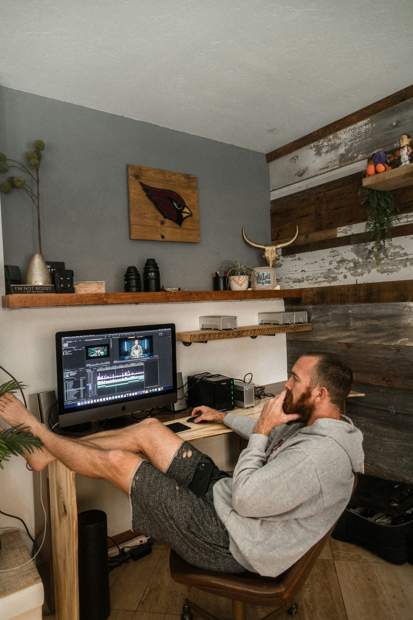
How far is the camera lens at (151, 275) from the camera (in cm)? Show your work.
Edges: (151, 258), (152, 291)
Actual size: about 20.4 cm
Size in the image = sqrt((152 - 151)^2 + (291 - 258)^2) = 33 px
Focal length: about 390 px
Distance = focal length * actual size / size in the image = 390 * 20.4 / 33 = 241.1 cm
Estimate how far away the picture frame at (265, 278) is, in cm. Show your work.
Edges: (253, 279), (276, 279)
Actual size: about 17.5 cm
Size in the image = 276 - 253 = 23 px
Distance = focal length * actual size / size in the image = 390 * 17.5 / 23 = 296.7 cm
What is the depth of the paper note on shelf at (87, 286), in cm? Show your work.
Edges: (73, 287), (105, 286)
Actual size: about 16.7 cm
Size in the image = sqrt((105 - 73)^2 + (287 - 286)^2) = 32 px
Distance = focal length * actual size / size in the image = 390 * 16.7 / 32 = 203.5 cm
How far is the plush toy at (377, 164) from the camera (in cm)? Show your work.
Edges: (366, 175), (391, 167)
Actual size: about 15.9 cm
Size in the image = sqrt((391 - 366)^2 + (175 - 167)^2) = 26 px
Distance = focal length * actual size / size in the image = 390 * 15.9 / 26 = 238.5 cm
